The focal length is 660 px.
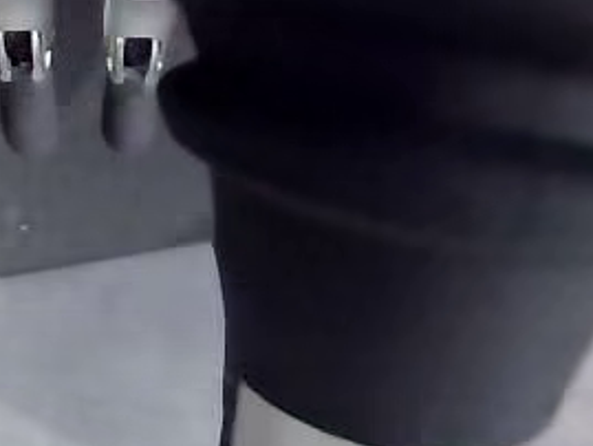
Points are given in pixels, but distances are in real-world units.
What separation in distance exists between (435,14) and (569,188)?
16mm

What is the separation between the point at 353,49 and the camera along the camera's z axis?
5.2cm

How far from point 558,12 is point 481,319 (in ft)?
0.083

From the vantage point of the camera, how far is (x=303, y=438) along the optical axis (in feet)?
0.237

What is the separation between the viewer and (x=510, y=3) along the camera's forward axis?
0.158 feet

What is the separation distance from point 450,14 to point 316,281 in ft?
0.083

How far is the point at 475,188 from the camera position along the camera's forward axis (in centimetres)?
5.4

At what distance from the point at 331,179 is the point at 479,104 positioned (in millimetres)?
12

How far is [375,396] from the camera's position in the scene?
0.218 feet

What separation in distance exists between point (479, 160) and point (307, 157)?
0.013 meters

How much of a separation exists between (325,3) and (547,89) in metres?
0.017

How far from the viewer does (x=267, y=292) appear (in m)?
0.066

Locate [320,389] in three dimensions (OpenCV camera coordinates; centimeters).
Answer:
(0.2, 1.7, 6.8)

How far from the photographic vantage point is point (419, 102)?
5.3 cm

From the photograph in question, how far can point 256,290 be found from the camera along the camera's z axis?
67mm

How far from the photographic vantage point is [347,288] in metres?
0.061

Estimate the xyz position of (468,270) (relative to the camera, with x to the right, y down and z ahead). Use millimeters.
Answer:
(13, 4, 58)

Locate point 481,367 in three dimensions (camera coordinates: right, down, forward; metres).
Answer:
(0.016, 0.013, 0.064)
